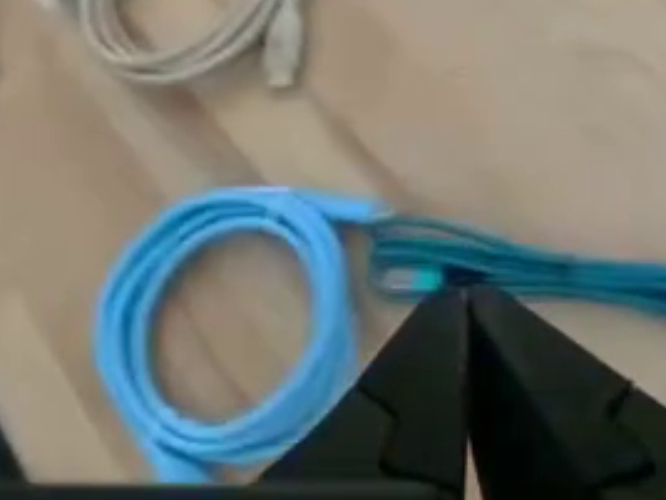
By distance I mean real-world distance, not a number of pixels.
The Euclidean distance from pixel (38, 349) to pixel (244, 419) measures 6in.
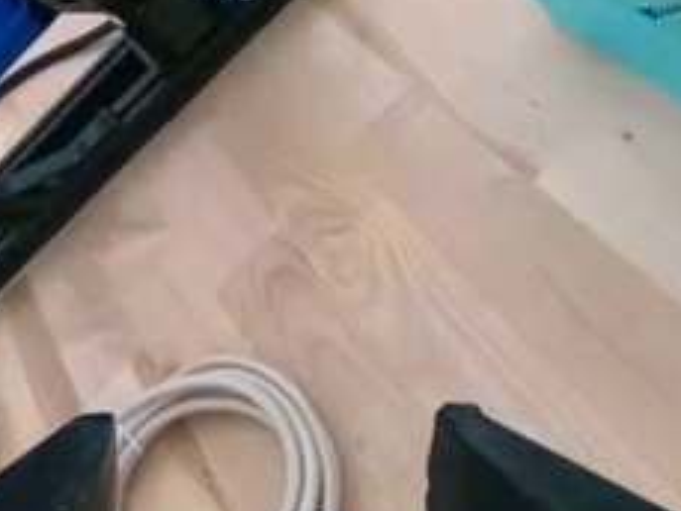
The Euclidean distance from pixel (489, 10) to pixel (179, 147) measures 7in.
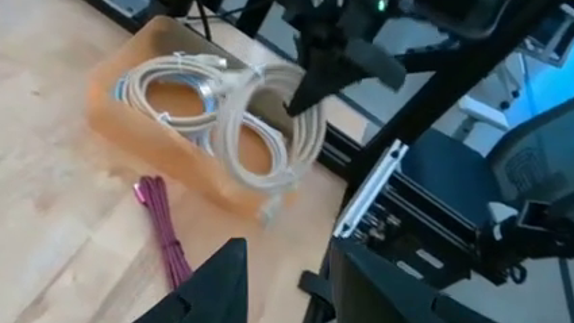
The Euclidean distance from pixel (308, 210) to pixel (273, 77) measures 8in.
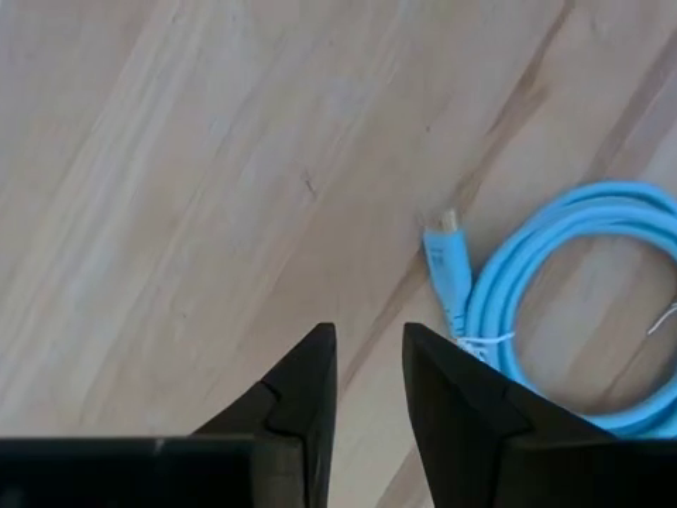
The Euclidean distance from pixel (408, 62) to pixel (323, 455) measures 6in.
